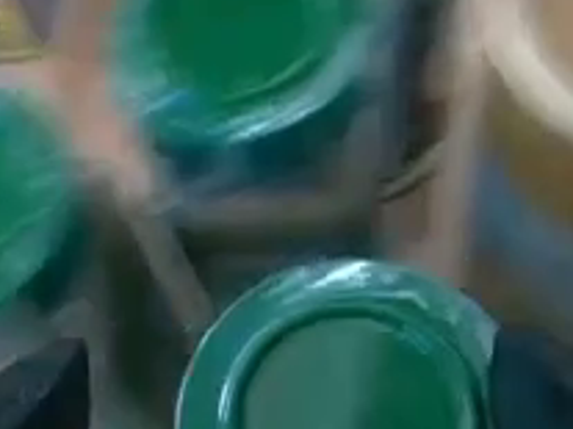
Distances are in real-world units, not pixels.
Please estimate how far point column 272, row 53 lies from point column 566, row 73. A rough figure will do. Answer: 0.04 meters
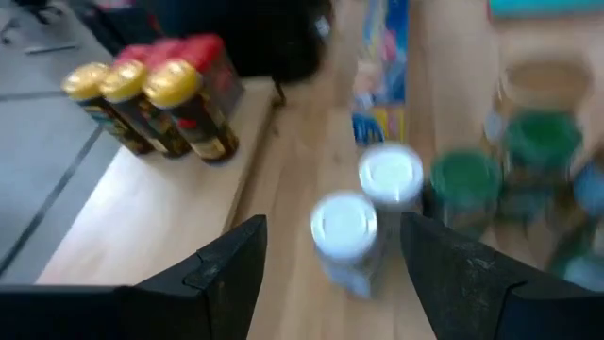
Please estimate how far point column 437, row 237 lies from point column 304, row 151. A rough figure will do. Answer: 0.31 meters
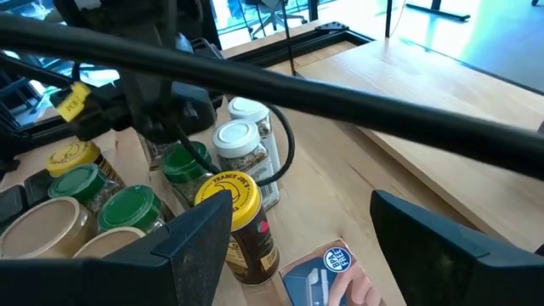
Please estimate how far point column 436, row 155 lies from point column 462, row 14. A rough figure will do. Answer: 3.08 meters
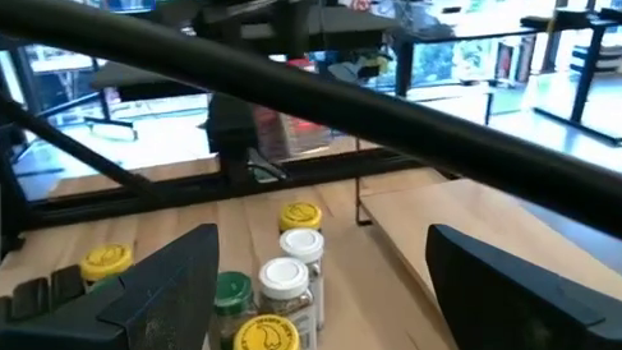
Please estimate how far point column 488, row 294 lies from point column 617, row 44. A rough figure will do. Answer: 4.75 meters
